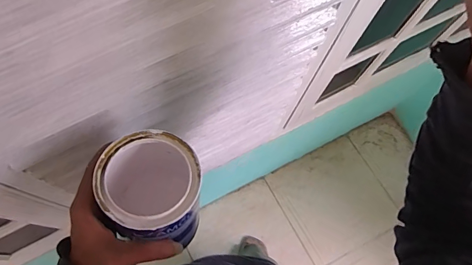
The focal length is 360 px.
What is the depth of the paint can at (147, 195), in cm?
38.8
